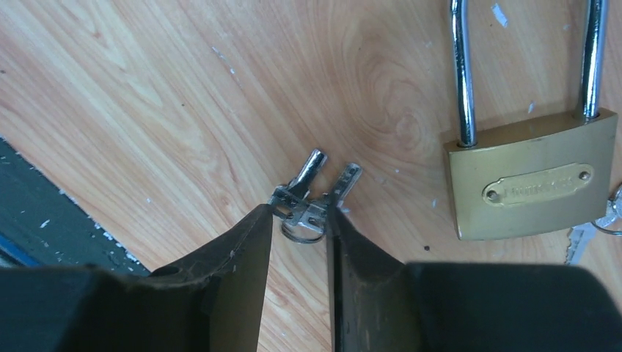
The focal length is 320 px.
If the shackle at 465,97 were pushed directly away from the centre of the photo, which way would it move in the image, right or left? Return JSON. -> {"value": "right"}
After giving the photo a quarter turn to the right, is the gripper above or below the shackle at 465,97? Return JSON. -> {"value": "above"}
